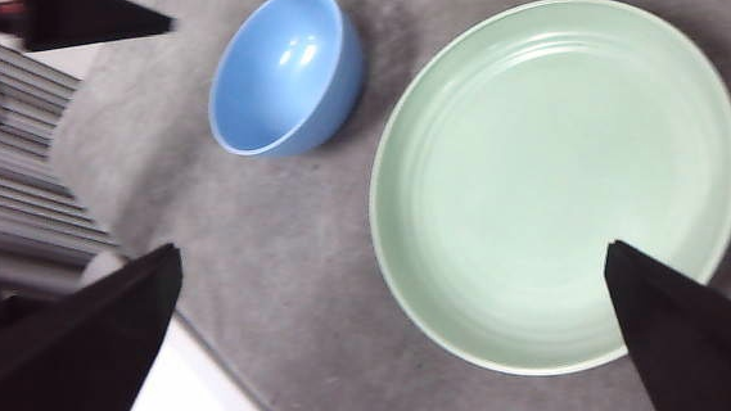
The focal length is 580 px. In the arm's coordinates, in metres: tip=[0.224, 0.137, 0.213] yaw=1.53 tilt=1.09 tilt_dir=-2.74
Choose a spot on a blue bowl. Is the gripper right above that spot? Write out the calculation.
Blue bowl: at (287, 84)
Going straight down, the gripper lands at: (668, 378)
Gap right in the image ≈ -0.241 m
Gap up in the image ≈ 0.242 m
Image right, in the arm's axes = (cos(yaw), sin(yaw)) = (cos(1.53), sin(1.53)) = (0.041, 0.999)
Image up, in the arm's axes = (-sin(yaw), cos(yaw)) = (-0.999, 0.041)
Move = gap right × image right + gap up × image up = -0.241 × (0.041, 0.999) + 0.242 × (-0.999, 0.041) = (-0.252, -0.231) m
New position = tip + move = (0.224, 0.137) + (-0.252, -0.231) = (-0.028, -0.094) m
Length of the move = √((-0.252)² + (-0.231)²) = 0.342 m
Lined up (within 0.02 m)? 0.342 ≥ 0.02, so no
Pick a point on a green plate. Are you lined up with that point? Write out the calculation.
Green plate: at (572, 126)
Going straight down, the gripper lands at: (668, 378)
Gap right in the image ≈ -0.018 m
Gap up in the image ≈ 0.128 m
Image right, in the arm's axes = (cos(yaw), sin(yaw)) = (cos(1.53), sin(1.53)) = (0.041, 0.999)
Image up, in the arm's axes = (-sin(yaw), cos(yaw)) = (-0.999, 0.041)
Move = gap right × image right + gap up × image up = -0.018 × (0.041, 0.999) + 0.128 × (-0.999, 0.041) = (-0.129, -0.013) m
New position = tip + move = (0.224, 0.137) + (-0.129, -0.013) = (0.095, 0.124) m
Length of the move = √((-0.129)² + (-0.013)²) = 0.130 m
Lined up (within 0.02 m)? 0.130 ≥ 0.02, so no
